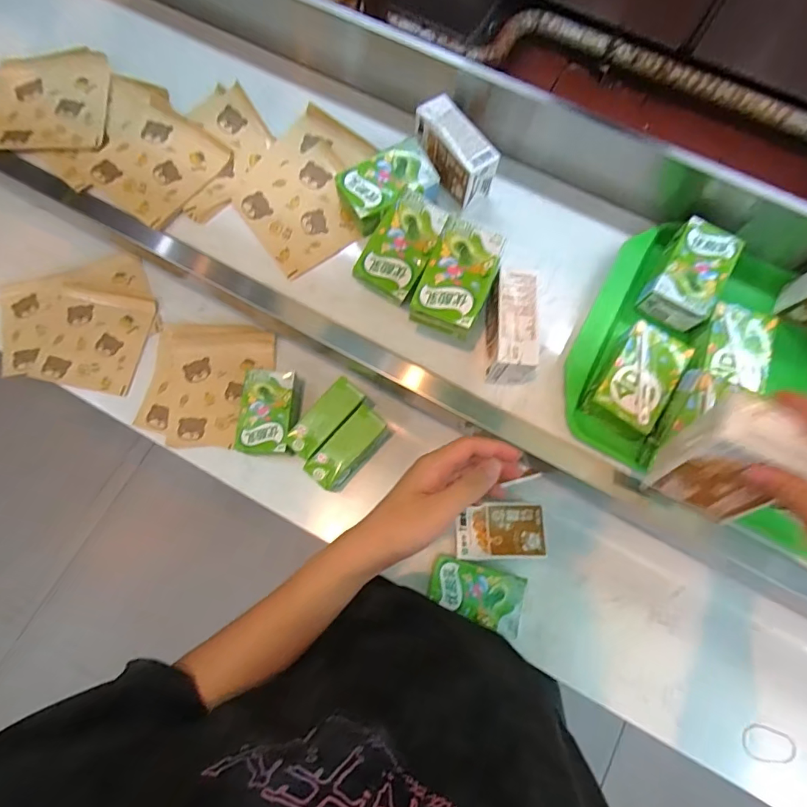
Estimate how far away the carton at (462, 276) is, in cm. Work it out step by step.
Opposite edges: (481, 227), (434, 328)
True size ~ 11.4 cm
Size in pixels = sqrt((481 - 434)**2 + (328 - 227)**2) = 111 px
Focal length ~ 460 px
Depth = focal length * true size / size in pixels = 460 * 11.4 / 111 = 47.2 cm
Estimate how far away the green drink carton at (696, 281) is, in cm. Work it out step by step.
Opposite edges: (715, 226), (663, 325)
True size ~ 12.5 cm
Size in pixels = sqrt((715 - 663)**2 + (325 - 226)**2) = 112 px
Depth = focal length * true size / size in pixels = 460 * 12.5 / 112 = 51.3 cm
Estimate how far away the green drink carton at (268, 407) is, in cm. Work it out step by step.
Opposite edges: (274, 370), (260, 455)
True size ~ 11.3 cm
Size in pixels = sqrt((274 - 260)**2 + (455 - 370)**2) = 86 px
Depth = focal length * true size / size in pixels = 460 * 11.3 / 86 = 60.4 cm
